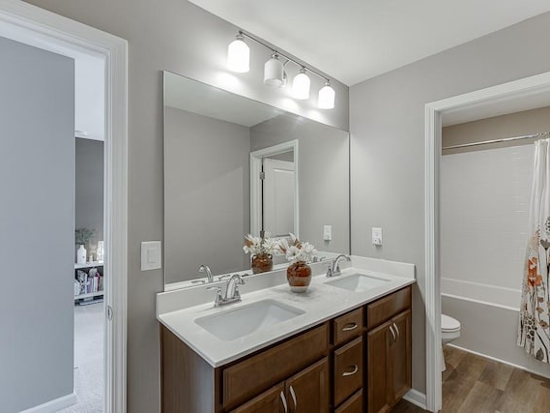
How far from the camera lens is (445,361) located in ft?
8.29

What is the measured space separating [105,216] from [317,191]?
1511 millimetres

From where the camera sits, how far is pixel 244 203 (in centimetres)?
183

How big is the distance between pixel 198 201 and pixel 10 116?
1.42 m

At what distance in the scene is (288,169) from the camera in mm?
2132

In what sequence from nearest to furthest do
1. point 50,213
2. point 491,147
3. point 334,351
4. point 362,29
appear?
point 334,351 < point 362,29 < point 50,213 < point 491,147

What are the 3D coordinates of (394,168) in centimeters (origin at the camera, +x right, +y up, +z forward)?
(92, 29, 217)

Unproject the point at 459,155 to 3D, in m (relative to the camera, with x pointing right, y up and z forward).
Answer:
(2.22, 0.61, 3.35)

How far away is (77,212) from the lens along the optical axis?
4561 mm

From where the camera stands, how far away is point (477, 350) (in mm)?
2618

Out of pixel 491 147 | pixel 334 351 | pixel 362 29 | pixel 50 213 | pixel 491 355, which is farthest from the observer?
pixel 491 147

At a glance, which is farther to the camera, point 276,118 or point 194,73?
point 276,118

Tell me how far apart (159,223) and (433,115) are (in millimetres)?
1880

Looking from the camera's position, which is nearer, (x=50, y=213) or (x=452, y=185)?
(x=50, y=213)

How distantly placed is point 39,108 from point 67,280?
119 cm

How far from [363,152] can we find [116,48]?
6.00ft

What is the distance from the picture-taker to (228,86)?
1664 millimetres

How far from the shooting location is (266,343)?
1107mm

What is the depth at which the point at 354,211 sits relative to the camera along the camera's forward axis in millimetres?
2455

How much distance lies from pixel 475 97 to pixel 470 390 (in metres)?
2.12

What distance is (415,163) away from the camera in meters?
2.05

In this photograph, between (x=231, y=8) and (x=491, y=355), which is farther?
(x=491, y=355)

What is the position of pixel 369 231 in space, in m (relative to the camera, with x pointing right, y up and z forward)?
(0.78, -0.21, 2.34)
